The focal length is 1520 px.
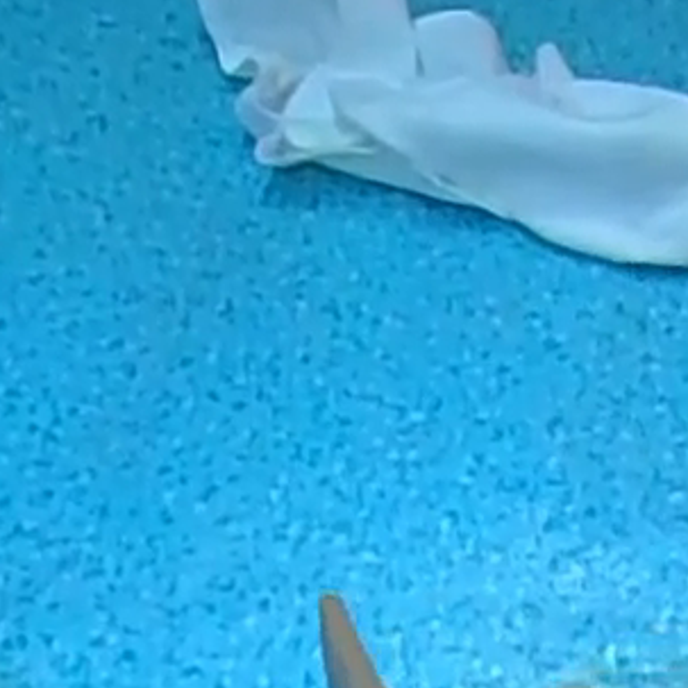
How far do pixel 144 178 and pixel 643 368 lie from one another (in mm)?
117

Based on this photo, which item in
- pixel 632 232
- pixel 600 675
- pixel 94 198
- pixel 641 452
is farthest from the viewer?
pixel 94 198

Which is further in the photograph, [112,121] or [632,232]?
[112,121]

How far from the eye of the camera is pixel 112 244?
0.319m

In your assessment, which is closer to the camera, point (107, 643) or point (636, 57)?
point (107, 643)

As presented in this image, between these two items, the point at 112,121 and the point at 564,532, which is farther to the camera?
the point at 112,121

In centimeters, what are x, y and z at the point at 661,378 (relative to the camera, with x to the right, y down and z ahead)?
(6.0, 0.6, 28.3)

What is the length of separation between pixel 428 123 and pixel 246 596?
0.332 feet

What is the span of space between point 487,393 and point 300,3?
10.4cm

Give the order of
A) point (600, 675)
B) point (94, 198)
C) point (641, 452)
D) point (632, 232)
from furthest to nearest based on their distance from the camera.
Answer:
point (94, 198), point (632, 232), point (641, 452), point (600, 675)

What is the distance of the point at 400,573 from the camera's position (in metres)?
0.260

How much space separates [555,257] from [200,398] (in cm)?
7.5

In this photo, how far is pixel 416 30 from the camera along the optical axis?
0.333 metres

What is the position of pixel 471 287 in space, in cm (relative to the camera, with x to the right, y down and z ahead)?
(2.5, -1.1, 30.2)

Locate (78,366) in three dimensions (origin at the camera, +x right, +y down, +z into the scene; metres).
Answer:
(-0.050, 0.004, 0.298)

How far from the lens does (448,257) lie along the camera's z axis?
30.8cm

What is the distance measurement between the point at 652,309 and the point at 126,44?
0.482ft

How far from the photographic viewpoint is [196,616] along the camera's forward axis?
0.259 metres

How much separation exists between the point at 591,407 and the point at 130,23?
159 mm

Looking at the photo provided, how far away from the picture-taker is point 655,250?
0.977ft

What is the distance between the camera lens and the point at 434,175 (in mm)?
309

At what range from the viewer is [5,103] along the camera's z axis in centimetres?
35.3

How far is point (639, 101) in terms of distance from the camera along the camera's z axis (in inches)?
11.78
